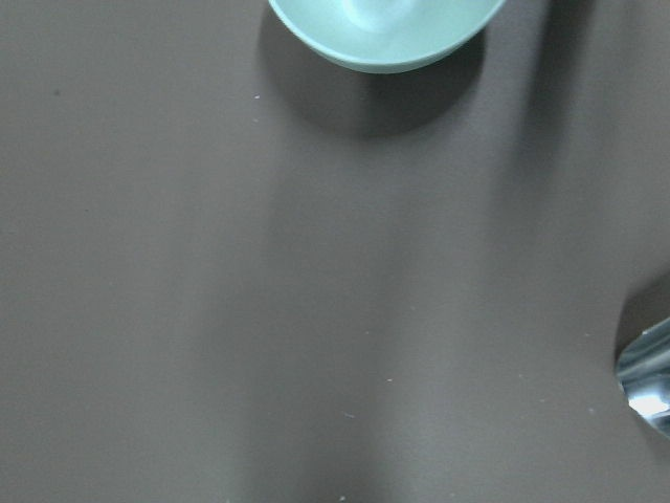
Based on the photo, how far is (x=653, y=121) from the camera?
0.892 feet

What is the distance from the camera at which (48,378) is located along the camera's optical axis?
0.310 metres

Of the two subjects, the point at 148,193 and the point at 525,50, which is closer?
the point at 525,50

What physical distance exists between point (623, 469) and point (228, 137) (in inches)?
11.83

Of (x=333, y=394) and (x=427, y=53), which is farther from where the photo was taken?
(x=333, y=394)

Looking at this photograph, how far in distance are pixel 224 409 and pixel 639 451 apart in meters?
0.241

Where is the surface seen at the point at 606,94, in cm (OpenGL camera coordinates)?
(15.4, 8.8, -27.5)

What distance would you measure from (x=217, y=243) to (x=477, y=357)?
170 millimetres

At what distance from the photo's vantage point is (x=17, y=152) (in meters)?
0.314

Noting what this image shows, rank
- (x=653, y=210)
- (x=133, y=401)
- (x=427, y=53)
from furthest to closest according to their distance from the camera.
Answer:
(x=133, y=401) > (x=653, y=210) > (x=427, y=53)

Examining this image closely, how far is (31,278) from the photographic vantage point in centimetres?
31.2

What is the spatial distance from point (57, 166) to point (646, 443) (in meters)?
0.392

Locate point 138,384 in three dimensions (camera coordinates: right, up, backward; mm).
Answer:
(-124, -84, -303)

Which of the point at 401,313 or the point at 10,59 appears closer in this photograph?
the point at 401,313

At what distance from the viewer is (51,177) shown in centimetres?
31.1

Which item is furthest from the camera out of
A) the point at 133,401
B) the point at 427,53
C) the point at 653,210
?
the point at 133,401

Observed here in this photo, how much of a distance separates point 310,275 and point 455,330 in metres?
0.092

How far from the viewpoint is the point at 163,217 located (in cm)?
30.3

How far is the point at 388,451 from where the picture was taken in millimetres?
286

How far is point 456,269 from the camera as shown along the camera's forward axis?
0.928ft

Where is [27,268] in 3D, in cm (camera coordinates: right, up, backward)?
(-20.0, -1.2, -31.3)

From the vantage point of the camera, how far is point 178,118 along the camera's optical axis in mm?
303

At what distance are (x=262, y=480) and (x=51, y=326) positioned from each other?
0.166 m
